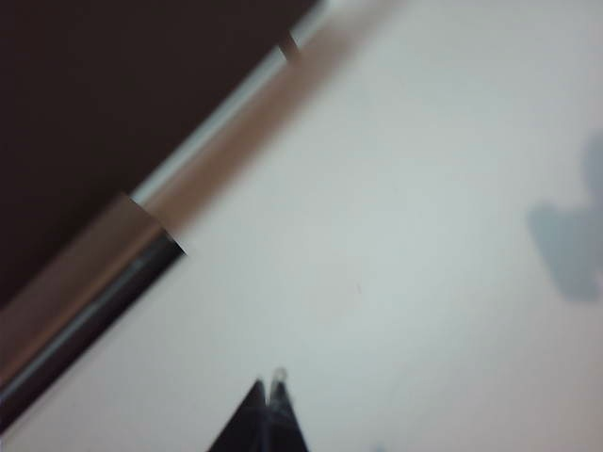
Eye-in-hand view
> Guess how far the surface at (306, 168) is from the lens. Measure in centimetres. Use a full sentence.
Seen from the camera, the surface at (306, 168) lies at a depth of 53.3 centimeters.
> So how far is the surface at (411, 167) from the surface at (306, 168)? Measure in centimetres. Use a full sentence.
The estimated distance from the surface at (306, 168) to the surface at (411, 167) is 13.2 centimeters.
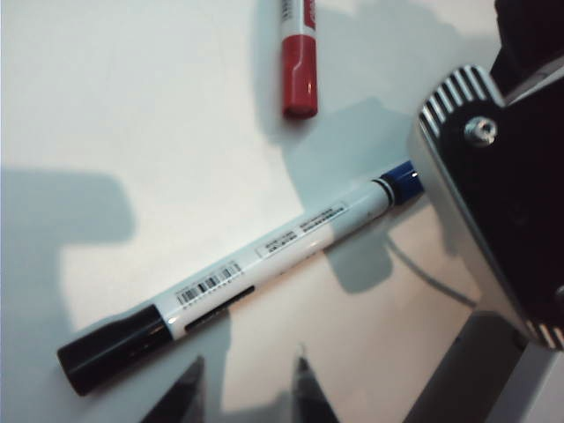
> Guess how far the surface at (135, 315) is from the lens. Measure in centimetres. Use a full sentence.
Seen from the camera, the surface at (135, 315) lies at a depth of 13.2 centimeters.
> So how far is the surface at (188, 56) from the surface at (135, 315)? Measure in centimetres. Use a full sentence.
The estimated distance from the surface at (135, 315) to the surface at (188, 56) is 9.9 centimeters.
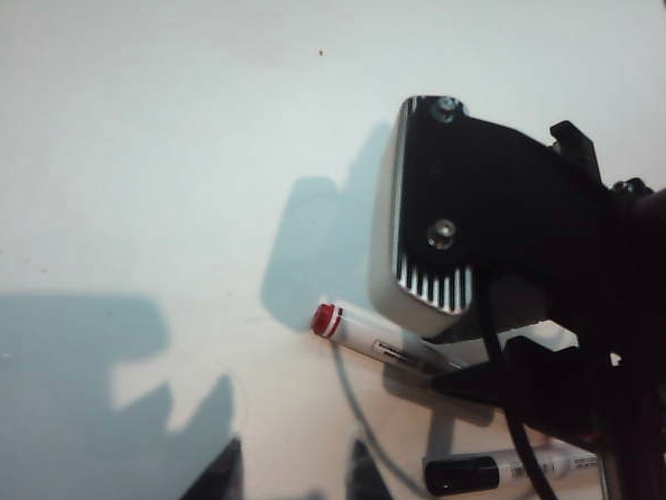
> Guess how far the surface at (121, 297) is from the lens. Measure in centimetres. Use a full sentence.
Seen from the camera, the surface at (121, 297) lies at a depth of 22.5 centimeters.
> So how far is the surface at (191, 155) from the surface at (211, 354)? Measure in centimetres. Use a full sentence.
The estimated distance from the surface at (211, 354) to the surface at (191, 155) is 9.8 centimeters.
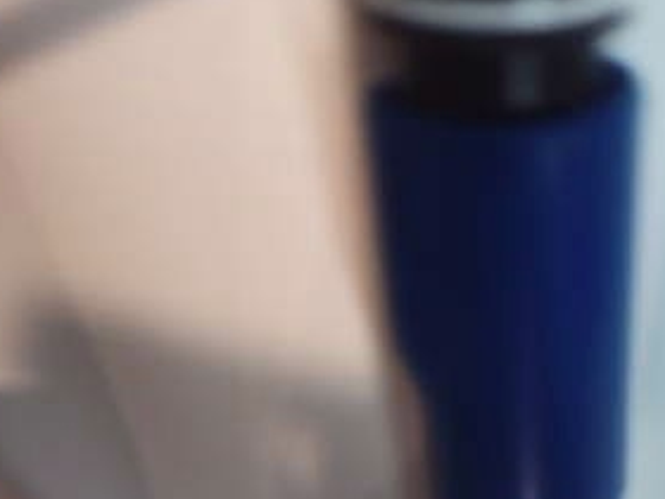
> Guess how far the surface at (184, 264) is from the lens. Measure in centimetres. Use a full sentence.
Seen from the camera, the surface at (184, 264) lies at a depth of 9.0 centimeters.
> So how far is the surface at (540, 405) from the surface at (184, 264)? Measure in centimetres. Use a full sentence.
The estimated distance from the surface at (184, 264) to the surface at (540, 405) is 3.1 centimeters.
